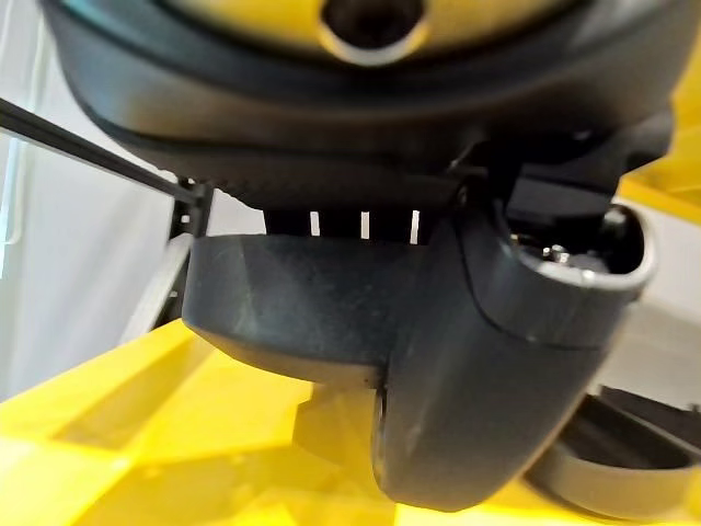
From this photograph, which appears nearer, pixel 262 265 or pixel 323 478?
pixel 262 265

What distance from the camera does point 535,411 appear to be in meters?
0.065

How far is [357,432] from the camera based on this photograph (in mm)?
170

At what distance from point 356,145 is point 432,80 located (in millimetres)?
15

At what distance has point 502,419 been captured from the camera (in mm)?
67

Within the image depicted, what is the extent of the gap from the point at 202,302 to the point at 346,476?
102 mm

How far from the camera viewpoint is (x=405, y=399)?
2.98 inches

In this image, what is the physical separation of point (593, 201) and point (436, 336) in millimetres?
38

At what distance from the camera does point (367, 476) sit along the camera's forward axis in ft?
0.481

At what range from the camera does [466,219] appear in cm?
6.3

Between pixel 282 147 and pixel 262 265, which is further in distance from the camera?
pixel 262 265

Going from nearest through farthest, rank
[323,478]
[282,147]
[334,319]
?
[282,147] → [334,319] → [323,478]

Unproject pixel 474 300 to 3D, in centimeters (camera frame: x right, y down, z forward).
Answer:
(2.0, 0.4, 6.0)

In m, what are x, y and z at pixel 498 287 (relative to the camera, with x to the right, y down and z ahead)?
(0.023, 0.002, 0.057)

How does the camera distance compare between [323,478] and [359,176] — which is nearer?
[359,176]

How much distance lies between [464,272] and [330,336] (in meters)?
0.038

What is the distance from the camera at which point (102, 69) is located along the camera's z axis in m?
0.049

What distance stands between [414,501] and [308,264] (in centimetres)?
6.9

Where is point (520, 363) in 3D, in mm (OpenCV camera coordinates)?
(29, 16, 61)

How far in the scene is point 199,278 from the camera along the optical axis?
100 mm

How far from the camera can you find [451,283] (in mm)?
64

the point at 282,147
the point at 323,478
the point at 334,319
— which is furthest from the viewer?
the point at 323,478

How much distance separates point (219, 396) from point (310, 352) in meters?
0.143
